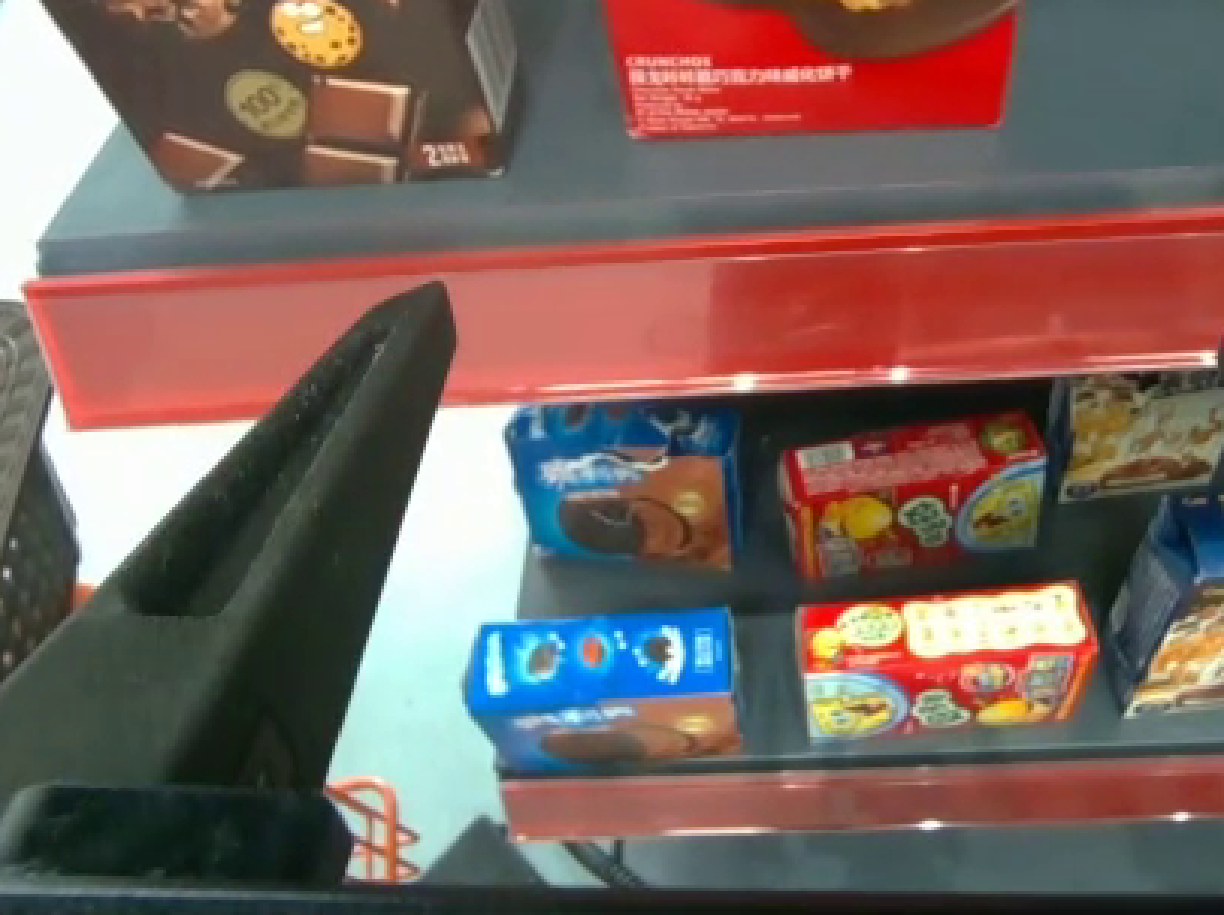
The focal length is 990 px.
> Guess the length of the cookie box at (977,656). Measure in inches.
5.1 inches
